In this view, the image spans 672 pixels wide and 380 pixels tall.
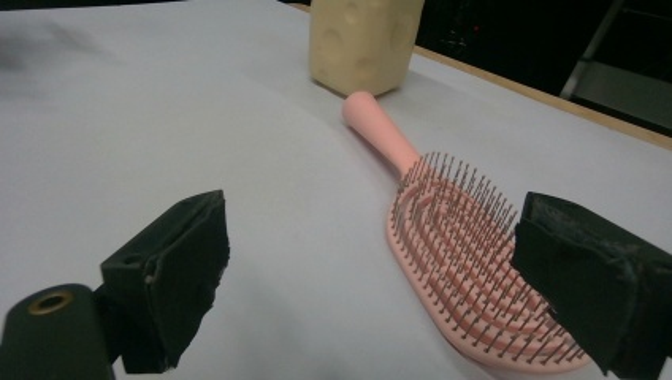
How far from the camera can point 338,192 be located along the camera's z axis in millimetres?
227

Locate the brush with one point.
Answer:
(466,254)

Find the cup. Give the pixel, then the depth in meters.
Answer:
(363,43), 0.294 meters

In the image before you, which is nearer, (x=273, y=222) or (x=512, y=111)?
(x=273, y=222)

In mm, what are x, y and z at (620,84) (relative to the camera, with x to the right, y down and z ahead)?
(1157, -426, 1387)

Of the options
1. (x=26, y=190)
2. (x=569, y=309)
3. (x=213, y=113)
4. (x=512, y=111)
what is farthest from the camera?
(x=512, y=111)

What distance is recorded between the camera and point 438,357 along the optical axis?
0.489 ft

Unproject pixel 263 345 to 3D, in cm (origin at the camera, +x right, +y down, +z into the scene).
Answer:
(-3.0, 6.6, 14.5)

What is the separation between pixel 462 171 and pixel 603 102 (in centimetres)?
162.5

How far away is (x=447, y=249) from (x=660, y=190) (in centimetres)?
21.2

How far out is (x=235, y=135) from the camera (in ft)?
0.875

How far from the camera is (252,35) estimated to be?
458mm

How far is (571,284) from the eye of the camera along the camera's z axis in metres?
0.072

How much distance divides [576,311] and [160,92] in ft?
1.094

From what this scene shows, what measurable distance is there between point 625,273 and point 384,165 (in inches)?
7.84

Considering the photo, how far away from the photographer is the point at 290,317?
0.156 m

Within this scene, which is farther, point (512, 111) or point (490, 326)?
point (512, 111)

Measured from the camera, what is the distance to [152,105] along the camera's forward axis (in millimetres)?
290

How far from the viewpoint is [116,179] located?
0.215 m
